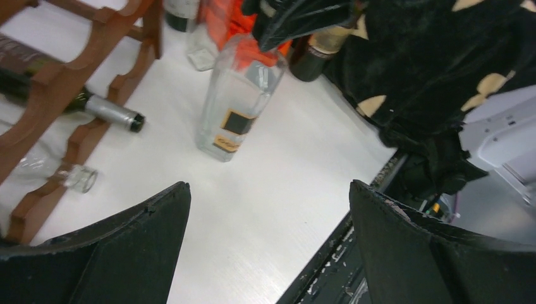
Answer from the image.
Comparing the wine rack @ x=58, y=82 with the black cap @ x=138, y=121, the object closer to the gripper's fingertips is the wine rack.
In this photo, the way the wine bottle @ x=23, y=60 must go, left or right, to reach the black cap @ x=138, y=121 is right.
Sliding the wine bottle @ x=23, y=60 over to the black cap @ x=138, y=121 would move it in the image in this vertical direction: down.
